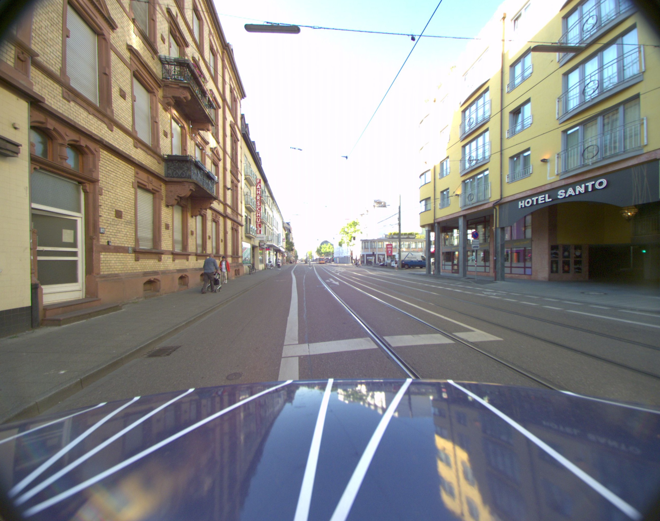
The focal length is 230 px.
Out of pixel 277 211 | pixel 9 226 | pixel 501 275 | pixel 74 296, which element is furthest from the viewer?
pixel 277 211

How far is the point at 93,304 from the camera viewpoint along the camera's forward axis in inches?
235

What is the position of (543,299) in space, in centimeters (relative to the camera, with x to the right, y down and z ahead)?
(889, 152, 973)

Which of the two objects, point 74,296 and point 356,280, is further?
point 356,280

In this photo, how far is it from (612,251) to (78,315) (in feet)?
112

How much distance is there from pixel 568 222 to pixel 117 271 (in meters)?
23.0

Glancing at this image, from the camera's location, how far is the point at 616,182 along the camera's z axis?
9.34 meters

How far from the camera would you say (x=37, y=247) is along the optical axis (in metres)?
5.08

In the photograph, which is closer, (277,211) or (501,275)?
(501,275)

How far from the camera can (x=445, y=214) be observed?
20.2m

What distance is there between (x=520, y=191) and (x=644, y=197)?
16.8ft

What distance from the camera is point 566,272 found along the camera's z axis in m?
14.7

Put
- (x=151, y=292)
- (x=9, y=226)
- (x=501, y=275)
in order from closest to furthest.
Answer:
(x=9, y=226) < (x=151, y=292) < (x=501, y=275)

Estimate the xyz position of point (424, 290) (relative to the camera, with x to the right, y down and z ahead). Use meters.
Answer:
(4.98, 1.47, 12.35)

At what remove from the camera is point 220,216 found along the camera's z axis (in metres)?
15.5

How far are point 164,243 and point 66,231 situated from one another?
11.5 feet

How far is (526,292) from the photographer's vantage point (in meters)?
11.3

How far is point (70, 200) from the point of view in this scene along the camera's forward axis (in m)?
5.72

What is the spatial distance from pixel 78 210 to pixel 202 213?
6.97m

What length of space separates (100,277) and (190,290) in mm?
4987

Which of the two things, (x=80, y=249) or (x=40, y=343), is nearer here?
(x=40, y=343)

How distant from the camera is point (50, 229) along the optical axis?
5420 millimetres

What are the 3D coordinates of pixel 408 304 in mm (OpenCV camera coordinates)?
(2815, 1495, 8471)
